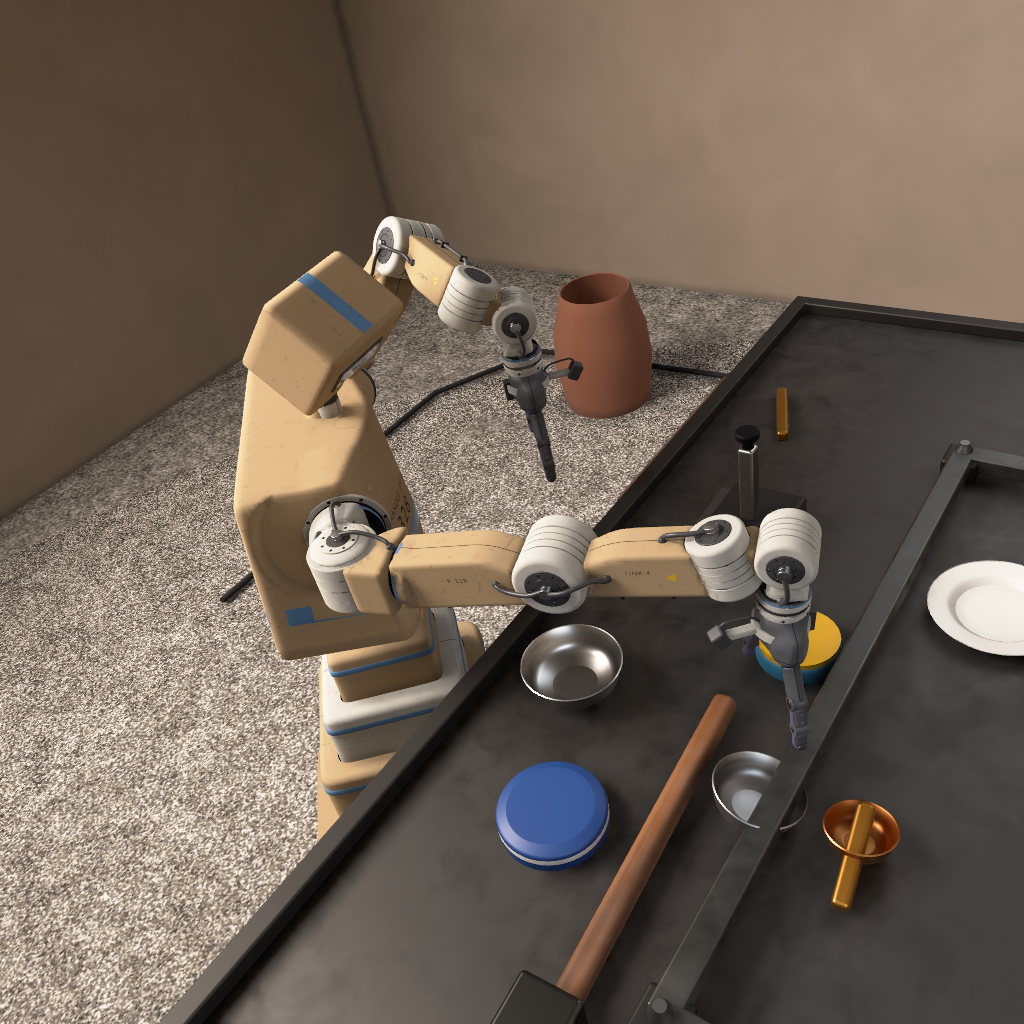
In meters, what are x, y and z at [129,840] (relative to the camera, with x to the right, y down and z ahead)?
(-0.904, 0.776, 2.265)

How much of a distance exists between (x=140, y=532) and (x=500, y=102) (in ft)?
7.440

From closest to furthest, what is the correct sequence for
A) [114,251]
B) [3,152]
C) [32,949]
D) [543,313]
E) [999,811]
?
[999,811]
[32,949]
[3,152]
[114,251]
[543,313]

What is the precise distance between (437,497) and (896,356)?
1.650 m

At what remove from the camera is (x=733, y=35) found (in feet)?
10.761

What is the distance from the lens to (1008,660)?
122.9cm

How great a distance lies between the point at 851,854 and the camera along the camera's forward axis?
1.021 m

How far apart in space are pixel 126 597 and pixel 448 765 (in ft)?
6.898

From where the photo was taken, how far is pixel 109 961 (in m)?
2.026

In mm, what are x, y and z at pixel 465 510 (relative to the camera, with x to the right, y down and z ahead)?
(-148, -5, 3053)

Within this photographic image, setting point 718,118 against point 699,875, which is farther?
point 718,118

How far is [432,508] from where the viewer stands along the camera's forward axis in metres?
3.093

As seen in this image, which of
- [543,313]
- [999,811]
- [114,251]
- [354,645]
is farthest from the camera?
[543,313]

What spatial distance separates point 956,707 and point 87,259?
3390mm

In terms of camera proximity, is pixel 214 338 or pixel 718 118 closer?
pixel 718 118

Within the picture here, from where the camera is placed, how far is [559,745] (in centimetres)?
125.0

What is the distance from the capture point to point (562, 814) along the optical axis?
1130mm

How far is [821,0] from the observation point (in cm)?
305.7

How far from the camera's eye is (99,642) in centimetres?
287.5

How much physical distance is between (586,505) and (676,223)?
1.503 metres

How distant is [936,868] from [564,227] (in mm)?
3551

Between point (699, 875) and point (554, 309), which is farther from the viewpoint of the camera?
point (554, 309)

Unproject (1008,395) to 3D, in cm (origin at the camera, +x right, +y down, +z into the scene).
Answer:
(86.5, -20.3, 167.1)
